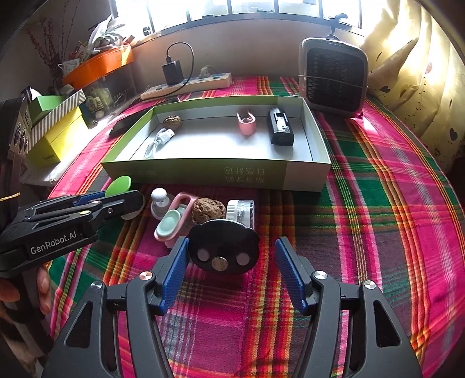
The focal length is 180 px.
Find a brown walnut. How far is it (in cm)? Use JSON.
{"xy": [208, 209], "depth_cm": 12.0}
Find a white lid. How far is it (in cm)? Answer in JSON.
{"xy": [232, 210], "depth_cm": 11.9}
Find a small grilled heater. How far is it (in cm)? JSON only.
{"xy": [334, 77], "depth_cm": 19.5}
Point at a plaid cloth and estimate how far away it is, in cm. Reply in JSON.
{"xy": [377, 203], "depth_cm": 13.4}
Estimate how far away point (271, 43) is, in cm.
38.1
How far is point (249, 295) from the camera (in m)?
0.106
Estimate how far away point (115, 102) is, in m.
0.453
